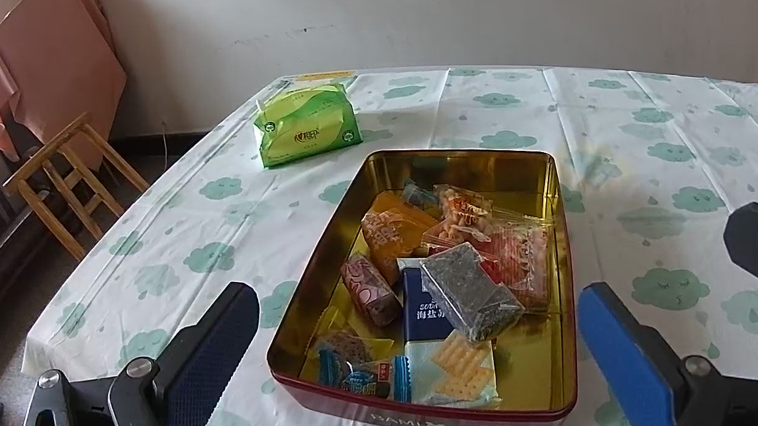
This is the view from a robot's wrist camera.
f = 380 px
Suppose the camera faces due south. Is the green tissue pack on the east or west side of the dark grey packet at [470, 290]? east
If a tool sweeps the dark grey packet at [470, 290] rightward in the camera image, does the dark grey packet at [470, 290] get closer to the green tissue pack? no
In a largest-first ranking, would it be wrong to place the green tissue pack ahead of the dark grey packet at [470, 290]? no
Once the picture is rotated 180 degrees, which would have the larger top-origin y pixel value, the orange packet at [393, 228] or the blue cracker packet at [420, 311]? the orange packet
